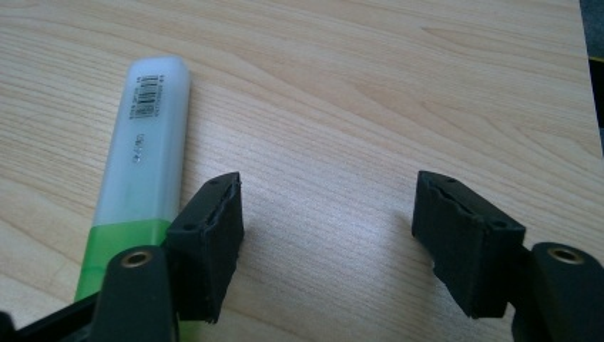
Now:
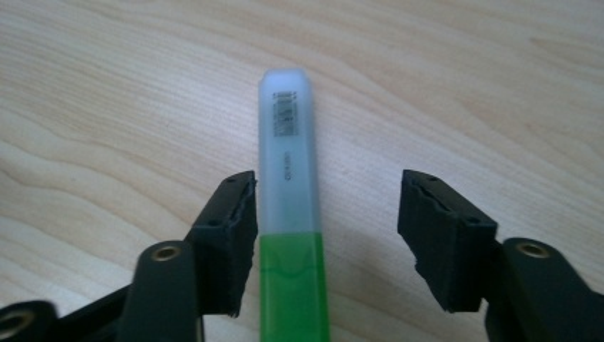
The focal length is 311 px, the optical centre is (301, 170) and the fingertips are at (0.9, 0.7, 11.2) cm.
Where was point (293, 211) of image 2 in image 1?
[136, 197]
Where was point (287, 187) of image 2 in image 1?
[133, 171]
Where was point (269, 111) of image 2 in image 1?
[130, 95]
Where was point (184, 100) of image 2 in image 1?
[48, 97]
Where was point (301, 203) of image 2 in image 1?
[147, 187]
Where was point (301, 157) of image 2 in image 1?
[156, 139]
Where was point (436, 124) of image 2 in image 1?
[327, 106]
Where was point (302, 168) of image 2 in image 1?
[156, 150]
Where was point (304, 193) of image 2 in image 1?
[152, 176]
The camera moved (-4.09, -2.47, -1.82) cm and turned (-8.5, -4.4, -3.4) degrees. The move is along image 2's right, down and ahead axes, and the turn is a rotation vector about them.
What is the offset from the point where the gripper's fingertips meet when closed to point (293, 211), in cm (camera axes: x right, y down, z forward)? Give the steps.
Match in image 1: (136, 197)
Lens distortion: small
Corrected for the turn = (136, 197) rotated by (8.5, 4.4, 3.4) degrees = (166, 142)
Disparity in x = 166 − 293 = -127 px
Pixels from centre = 166 − 301 = -135 px
Depth = (focal length × move right − pixels from centre × move ahead) / disparity = (311 × (-4.09) − (-135) × (-1.82)) / (-127) = (-1271.99 − 245.7) / (-127) = -1517.69 / (-127) = 12.0 cm
Right of the camera = (x − centre x) × depth / focal length = (293 − 301) × 12.0 / 311 = -0.3 cm
Down from the camera = (y − centre y) × depth / focal length = (211 − 170) × 12.0 / 311 = 1.6 cm
From the fingertips = (right, down, depth) − fingertips = (-0.3, 1.6, 12.0) − (0.9, 0.7, 11.2) = (-1.2, 0.9, 0.8) cm
Would the fingertips close on that exact spot? maybe
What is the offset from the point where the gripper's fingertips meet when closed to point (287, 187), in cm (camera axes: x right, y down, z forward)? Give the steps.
Match in image 1: (133, 171)
Lens distortion: small
Corrected for the turn = (133, 171) rotated by (8.5, 4.4, 3.4) degrees = (162, 116)
Disparity in x = 162 − 287 = -125 px
Pixels from centre = 162 − 301 = -139 px
Depth = (focal length × move right − pixels from centre × move ahead) / disparity = (311 × (-4.09) − (-139) × (-1.82)) / (-125) = (-1271.99 − 252.98) / (-125) = -1524.97 / (-125) = 12.2 cm
Right of the camera = (x − centre x) × depth / focal length = (287 − 301) × 12.2 / 311 = -0.5 cm
Down from the camera = (y − centre y) × depth / focal length = (187 − 170) × 12.2 / 311 = 0.7 cm
From the fingertips = (right, down, depth) − fingertips = (-0.5, 0.7, 12.2) − (0.9, 0.7, 11.2) = (-1.4, 0.0, 1.0) cm
Would the fingertips close on that exact spot? maybe
